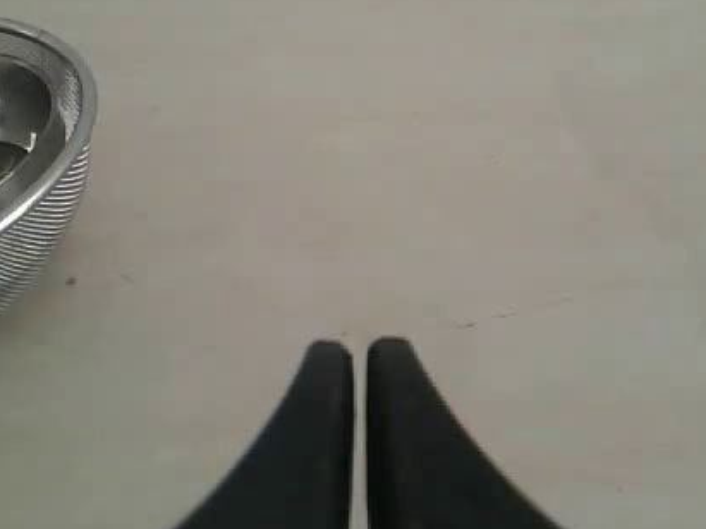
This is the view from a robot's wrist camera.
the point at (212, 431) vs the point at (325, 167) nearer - the point at (212, 431)
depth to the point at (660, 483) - 28.0 cm
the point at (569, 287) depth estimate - 34.8 cm
